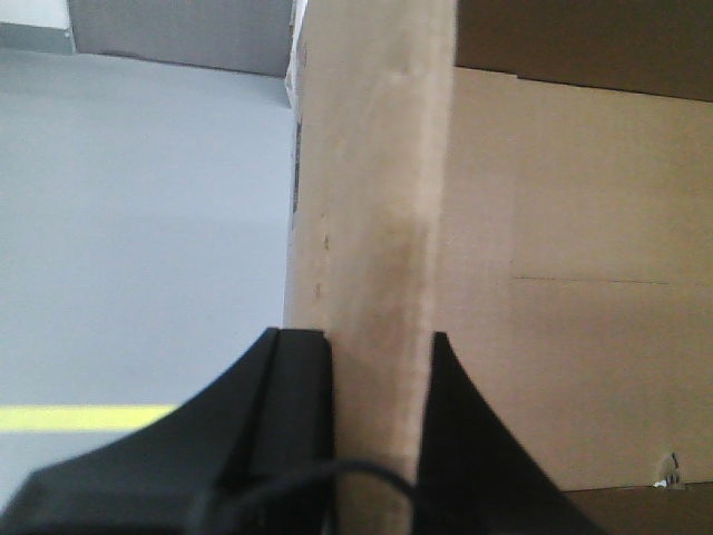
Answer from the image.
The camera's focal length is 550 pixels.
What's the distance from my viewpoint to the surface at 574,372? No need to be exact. 35 centimetres
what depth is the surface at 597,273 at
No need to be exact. 36 centimetres
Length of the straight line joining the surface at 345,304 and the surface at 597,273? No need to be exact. 31 centimetres
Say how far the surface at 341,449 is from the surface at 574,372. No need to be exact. 31 centimetres
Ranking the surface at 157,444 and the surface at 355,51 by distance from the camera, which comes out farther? the surface at 355,51
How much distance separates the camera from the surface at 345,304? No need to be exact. 10 centimetres
